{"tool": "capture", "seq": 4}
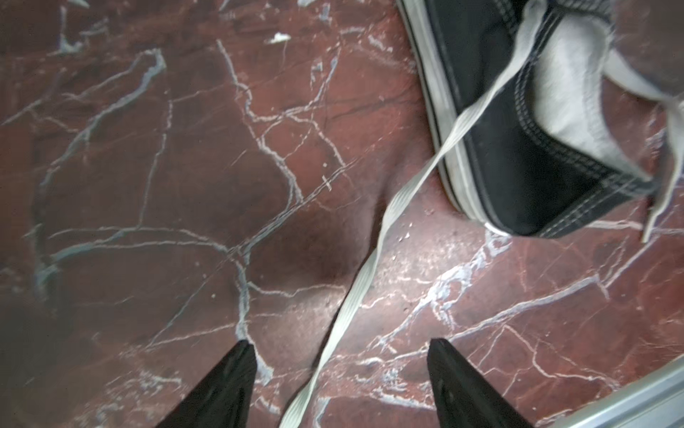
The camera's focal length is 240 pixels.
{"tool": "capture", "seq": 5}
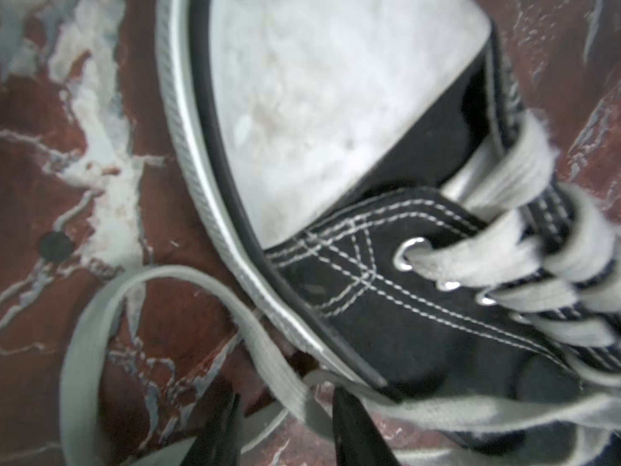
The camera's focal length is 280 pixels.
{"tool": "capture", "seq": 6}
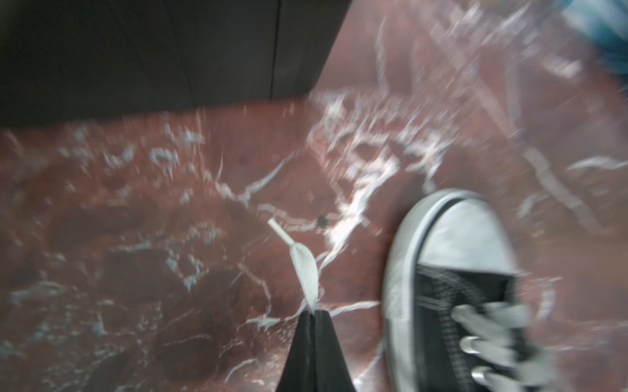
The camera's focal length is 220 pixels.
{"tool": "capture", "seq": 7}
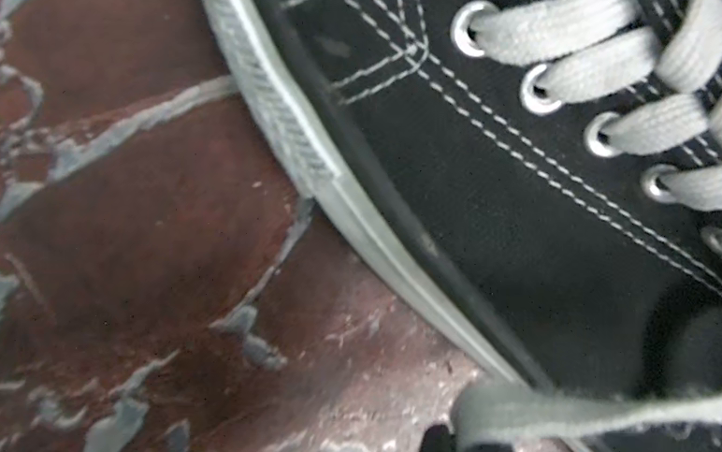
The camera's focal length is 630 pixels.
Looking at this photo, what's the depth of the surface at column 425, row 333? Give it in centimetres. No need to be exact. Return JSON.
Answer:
{"value_cm": 14}
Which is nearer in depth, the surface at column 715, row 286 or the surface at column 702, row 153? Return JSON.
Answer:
{"value": "surface at column 702, row 153"}
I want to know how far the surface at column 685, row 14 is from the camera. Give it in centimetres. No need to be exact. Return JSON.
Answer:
{"value_cm": 10}
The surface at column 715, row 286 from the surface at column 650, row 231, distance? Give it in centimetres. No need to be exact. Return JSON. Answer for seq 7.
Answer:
{"value_cm": 2}
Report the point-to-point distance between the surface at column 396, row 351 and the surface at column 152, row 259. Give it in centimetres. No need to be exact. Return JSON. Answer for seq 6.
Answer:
{"value_cm": 16}
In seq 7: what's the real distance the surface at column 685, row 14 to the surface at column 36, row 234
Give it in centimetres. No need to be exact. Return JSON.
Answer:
{"value_cm": 12}
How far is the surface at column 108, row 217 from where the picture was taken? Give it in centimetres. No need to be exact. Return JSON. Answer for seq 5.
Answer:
{"value_cm": 8}
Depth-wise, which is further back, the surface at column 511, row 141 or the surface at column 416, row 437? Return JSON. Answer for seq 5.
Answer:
{"value": "surface at column 416, row 437"}
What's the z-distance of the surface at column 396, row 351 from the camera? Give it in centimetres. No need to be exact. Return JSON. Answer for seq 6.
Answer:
{"value_cm": 14}
